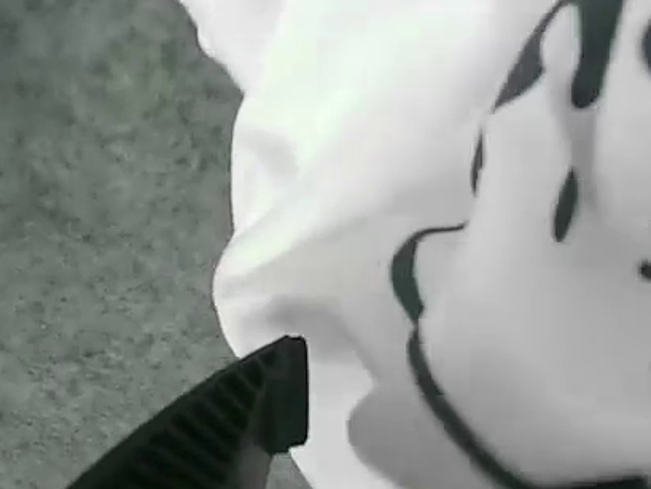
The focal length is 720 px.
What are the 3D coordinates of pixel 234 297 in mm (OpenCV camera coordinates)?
(-20, 12, 159)

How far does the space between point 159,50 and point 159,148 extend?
20 millimetres

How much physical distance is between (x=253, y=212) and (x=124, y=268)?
33 millimetres

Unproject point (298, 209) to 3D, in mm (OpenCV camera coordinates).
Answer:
(-6, -7, 149)

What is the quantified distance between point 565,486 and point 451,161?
2.62 inches

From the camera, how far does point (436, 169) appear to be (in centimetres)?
14.2

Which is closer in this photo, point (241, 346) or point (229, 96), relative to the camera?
point (229, 96)

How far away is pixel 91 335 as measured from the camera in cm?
17.2

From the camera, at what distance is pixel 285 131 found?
143mm

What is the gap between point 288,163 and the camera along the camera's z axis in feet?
0.479

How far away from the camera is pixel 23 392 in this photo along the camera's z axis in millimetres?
182

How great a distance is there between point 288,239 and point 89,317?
0.053 metres

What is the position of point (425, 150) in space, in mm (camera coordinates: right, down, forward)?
(20, -19, 141)

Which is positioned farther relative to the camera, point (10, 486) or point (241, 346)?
point (10, 486)

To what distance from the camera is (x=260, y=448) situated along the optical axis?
111 mm

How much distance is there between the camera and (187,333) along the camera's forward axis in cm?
17.0

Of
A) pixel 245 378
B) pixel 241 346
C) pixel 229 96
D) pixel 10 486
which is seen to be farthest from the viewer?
pixel 10 486

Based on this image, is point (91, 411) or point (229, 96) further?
point (91, 411)

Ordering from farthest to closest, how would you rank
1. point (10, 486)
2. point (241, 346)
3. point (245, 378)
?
point (10, 486) > point (241, 346) > point (245, 378)

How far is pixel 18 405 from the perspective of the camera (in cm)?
18.4

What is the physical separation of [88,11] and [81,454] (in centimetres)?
11.4

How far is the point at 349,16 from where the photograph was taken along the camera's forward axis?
0.434 feet
